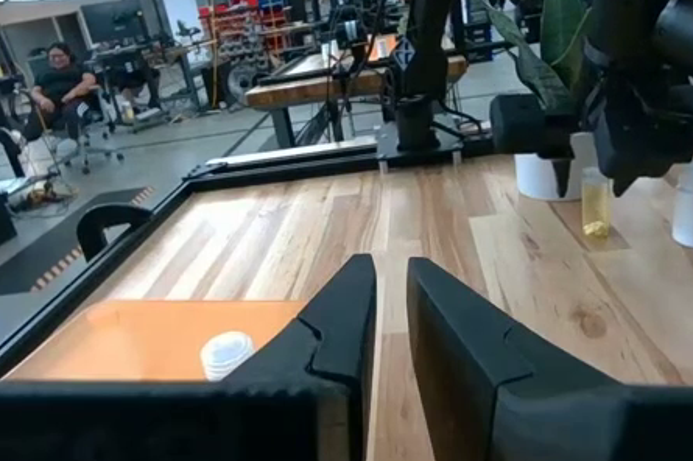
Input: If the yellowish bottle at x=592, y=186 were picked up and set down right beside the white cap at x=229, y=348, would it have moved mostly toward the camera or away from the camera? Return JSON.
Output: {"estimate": "toward the camera"}
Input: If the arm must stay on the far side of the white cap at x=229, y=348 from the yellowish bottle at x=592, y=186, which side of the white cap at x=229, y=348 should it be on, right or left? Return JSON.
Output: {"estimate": "left"}
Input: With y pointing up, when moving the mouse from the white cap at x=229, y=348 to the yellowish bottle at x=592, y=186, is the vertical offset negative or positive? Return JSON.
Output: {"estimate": "positive"}
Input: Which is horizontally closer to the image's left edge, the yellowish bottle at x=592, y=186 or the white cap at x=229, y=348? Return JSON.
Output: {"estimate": "the white cap"}
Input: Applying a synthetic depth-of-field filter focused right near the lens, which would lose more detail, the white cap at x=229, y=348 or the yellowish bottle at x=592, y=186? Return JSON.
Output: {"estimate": "the yellowish bottle"}
